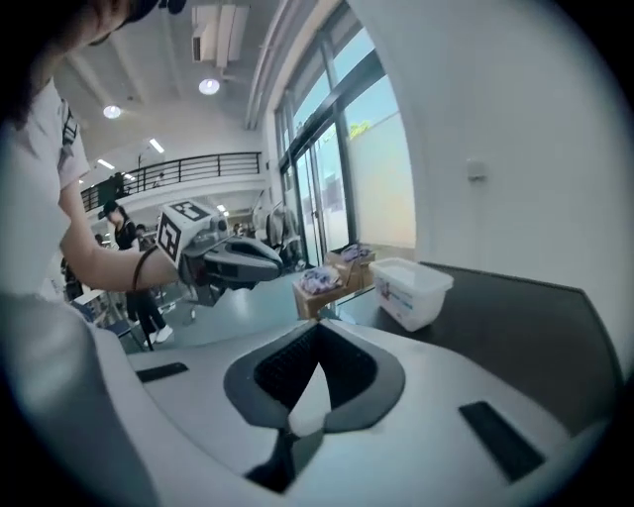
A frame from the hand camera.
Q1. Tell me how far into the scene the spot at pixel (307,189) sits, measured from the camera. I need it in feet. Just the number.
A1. 8.5

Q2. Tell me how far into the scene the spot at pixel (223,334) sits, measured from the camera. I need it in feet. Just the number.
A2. 4.5

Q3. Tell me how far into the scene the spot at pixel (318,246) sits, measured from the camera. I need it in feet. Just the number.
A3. 8.6

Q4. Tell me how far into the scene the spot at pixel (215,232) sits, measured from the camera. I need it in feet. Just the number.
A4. 0.6

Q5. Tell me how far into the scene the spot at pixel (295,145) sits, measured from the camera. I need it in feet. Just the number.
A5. 7.9

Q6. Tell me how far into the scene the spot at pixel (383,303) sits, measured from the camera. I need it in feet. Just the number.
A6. 1.0

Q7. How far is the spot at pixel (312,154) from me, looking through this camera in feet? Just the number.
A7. 7.2

